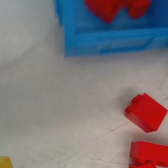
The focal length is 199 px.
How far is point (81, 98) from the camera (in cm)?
26.2
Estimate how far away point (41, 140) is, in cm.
23.6
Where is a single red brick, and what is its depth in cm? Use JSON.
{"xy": [146, 113], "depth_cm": 24.4}
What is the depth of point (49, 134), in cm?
24.0
